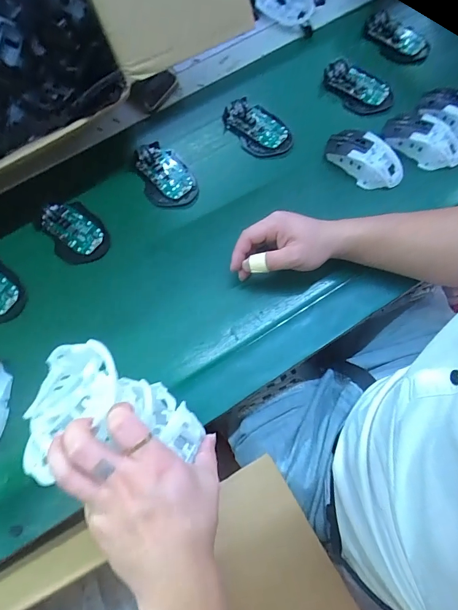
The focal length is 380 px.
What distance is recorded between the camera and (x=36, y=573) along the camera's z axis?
400mm

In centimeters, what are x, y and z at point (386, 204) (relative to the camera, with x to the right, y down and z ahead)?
(22.7, -14.6, 54.8)

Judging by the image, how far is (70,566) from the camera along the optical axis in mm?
380

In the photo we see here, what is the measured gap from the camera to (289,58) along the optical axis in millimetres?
625

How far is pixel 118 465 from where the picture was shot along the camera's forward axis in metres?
0.28

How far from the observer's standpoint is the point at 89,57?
0.43 meters

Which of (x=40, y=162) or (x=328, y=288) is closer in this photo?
(x=328, y=288)

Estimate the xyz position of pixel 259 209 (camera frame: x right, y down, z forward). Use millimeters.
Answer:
(44, -140, 555)

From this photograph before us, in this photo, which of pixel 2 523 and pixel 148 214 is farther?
pixel 148 214

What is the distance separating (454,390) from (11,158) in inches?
20.54

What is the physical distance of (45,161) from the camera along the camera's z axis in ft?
1.89

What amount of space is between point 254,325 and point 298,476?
20.2 cm

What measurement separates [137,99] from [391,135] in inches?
15.20

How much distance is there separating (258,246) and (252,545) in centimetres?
33.5

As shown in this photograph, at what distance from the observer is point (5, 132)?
450mm

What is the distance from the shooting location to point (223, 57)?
62.0cm

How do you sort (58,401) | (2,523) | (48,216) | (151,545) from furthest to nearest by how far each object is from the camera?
(48,216), (2,523), (58,401), (151,545)

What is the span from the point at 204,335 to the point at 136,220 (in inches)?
7.68

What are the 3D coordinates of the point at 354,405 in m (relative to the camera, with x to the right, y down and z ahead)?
(0.157, 0.127, 0.475)

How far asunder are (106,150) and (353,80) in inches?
15.73

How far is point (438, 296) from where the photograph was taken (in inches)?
21.88

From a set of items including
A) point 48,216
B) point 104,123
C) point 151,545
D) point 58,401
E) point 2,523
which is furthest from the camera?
point 104,123
